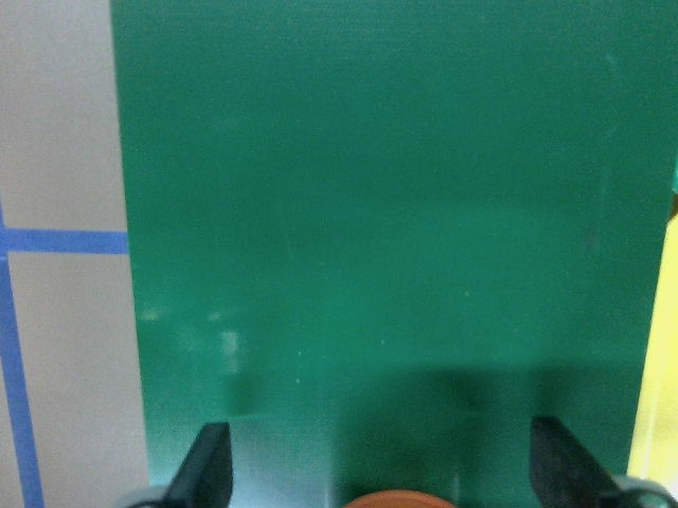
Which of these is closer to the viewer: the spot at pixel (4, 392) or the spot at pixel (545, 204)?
the spot at pixel (545, 204)
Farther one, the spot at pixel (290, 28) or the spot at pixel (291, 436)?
the spot at pixel (291, 436)
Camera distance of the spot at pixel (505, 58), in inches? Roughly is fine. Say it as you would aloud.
five inches
